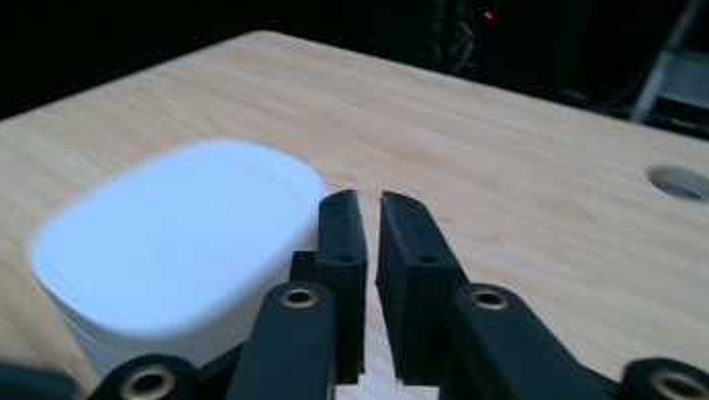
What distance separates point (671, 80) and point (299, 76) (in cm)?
166.8

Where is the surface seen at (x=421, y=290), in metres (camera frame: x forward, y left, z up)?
(0.077, -0.011, -0.016)

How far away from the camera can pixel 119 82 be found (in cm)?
49.3

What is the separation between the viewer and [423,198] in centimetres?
33.9

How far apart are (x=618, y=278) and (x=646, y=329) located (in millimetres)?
37

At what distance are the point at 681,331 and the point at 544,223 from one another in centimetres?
10.0

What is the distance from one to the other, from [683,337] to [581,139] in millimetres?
214

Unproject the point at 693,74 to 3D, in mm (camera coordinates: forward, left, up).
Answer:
(1594, -1165, 432)

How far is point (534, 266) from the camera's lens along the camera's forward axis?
11.28 inches

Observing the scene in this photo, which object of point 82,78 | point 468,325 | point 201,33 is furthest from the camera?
point 201,33

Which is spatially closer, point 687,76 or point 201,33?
point 201,33

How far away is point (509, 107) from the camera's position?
0.465 meters

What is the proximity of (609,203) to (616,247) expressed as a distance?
0.052m

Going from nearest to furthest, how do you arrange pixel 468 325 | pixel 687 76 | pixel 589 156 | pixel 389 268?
pixel 468 325, pixel 389 268, pixel 589 156, pixel 687 76

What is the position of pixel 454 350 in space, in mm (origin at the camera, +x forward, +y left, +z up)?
(71, -16, -24)

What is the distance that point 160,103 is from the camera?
457 millimetres

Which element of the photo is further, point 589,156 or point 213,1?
point 213,1

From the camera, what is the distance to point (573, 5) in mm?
1665

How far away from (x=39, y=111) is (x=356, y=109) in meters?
0.323

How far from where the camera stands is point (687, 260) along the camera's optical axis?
295 mm

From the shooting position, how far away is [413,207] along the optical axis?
101 millimetres

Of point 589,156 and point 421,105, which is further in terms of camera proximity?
point 421,105

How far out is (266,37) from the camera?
61.7 centimetres
